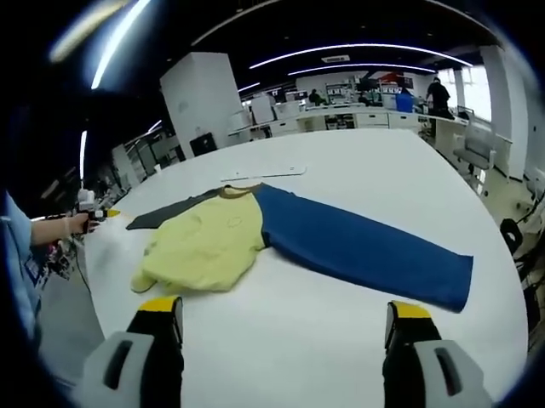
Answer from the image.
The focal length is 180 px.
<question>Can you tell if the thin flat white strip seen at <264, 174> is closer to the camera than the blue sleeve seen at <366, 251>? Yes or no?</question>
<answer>no</answer>
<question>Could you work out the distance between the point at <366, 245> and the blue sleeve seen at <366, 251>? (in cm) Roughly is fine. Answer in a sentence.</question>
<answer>The Euclidean distance from the point at <366, 245> to the blue sleeve seen at <366, 251> measures 1 cm.</answer>
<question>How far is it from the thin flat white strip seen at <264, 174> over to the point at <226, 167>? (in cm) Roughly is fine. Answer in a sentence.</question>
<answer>A straight line from the thin flat white strip seen at <264, 174> to the point at <226, 167> would be 29 cm long.</answer>
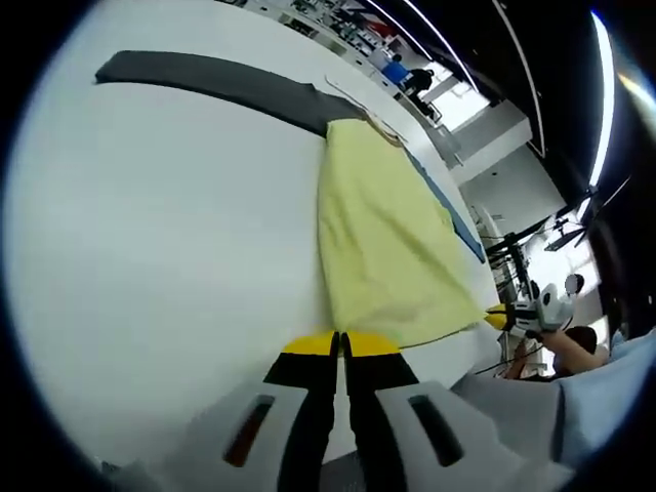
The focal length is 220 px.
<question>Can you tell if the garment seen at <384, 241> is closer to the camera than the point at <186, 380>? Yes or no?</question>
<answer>no</answer>
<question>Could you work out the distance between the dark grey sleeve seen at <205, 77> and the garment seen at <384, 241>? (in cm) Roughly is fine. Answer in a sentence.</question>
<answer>The Euclidean distance from the dark grey sleeve seen at <205, 77> to the garment seen at <384, 241> measures 28 cm.</answer>
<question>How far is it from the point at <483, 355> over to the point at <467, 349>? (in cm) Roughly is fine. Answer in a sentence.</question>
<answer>A straight line from the point at <483, 355> to the point at <467, 349> would be 10 cm long.</answer>
